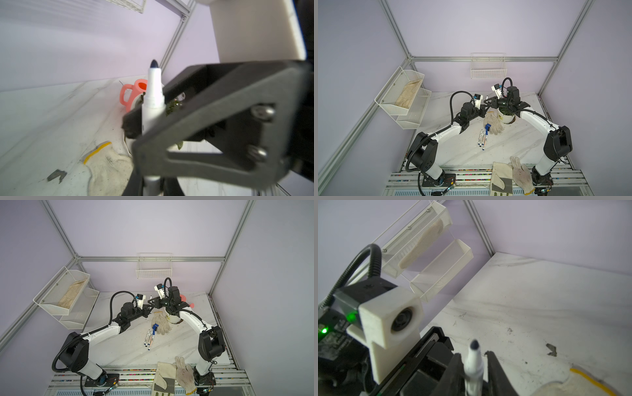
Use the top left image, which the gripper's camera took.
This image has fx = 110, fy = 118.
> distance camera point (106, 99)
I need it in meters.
Around 0.434 meters
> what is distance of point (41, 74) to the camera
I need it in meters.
Around 0.335 meters
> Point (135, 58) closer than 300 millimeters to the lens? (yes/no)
No
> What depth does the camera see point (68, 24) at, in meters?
Around 0.306 meters
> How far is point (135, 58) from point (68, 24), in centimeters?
Around 29.1 centimeters
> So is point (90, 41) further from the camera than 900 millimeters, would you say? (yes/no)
No
